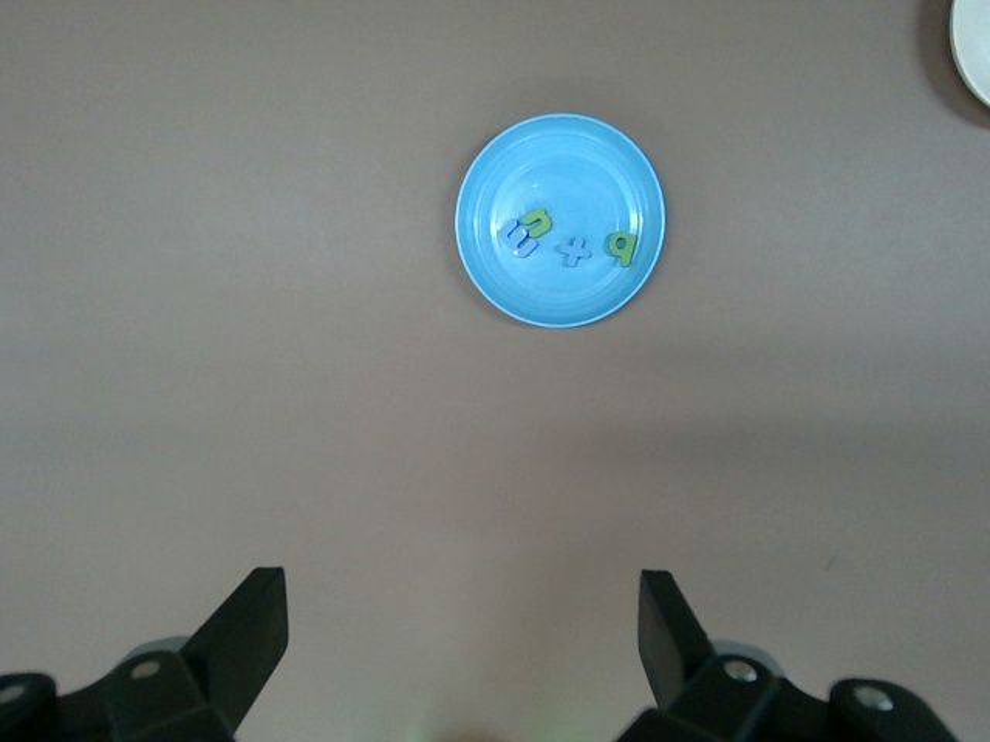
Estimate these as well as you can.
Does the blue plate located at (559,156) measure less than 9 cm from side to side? no
